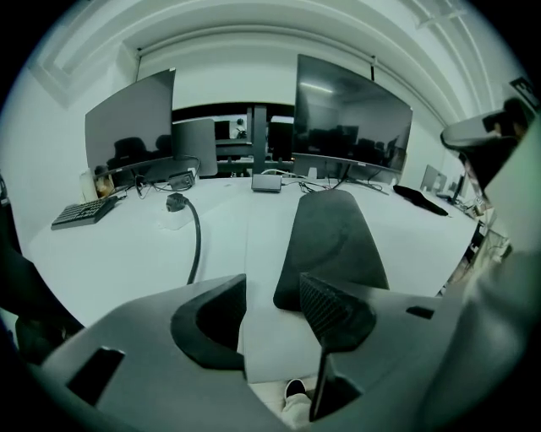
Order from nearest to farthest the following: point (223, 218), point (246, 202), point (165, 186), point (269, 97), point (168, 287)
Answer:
point (168, 287) < point (223, 218) < point (246, 202) < point (165, 186) < point (269, 97)

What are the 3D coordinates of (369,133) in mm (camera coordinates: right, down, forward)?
(374, -314, 375)

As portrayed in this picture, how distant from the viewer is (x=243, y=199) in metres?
0.327

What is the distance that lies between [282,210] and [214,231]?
0.148m

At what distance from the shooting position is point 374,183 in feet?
1.984

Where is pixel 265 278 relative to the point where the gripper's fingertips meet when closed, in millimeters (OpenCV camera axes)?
(-16, 18, 23)

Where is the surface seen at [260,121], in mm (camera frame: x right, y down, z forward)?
(-76, -560, 669)

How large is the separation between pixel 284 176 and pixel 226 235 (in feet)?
1.587

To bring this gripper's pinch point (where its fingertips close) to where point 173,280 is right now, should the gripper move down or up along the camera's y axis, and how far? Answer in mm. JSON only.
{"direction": "down", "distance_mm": 23}

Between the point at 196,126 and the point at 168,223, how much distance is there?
1.412ft

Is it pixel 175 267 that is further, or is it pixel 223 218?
pixel 223 218

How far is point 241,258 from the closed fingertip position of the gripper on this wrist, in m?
0.067

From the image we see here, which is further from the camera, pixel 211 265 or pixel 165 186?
pixel 165 186

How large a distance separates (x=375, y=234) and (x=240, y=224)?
0.260m

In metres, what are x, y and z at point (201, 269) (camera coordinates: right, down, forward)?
(-0.086, 0.066, 0.134)

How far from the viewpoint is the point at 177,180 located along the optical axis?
0.369 metres

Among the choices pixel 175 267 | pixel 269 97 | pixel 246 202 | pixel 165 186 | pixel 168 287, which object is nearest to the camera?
pixel 168 287

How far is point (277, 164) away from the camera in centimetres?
126.7

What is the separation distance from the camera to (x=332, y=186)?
0.477 m

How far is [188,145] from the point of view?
42.4cm

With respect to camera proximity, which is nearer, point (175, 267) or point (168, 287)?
point (168, 287)

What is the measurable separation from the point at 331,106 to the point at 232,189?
1.366ft

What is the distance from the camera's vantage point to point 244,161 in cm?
115.3

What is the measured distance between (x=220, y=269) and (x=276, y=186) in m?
0.269

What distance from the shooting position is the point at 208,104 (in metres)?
0.556

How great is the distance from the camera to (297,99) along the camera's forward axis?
0.308 m

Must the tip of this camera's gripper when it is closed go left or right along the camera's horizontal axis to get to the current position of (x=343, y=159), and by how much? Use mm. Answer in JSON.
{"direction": "right", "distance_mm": 255}
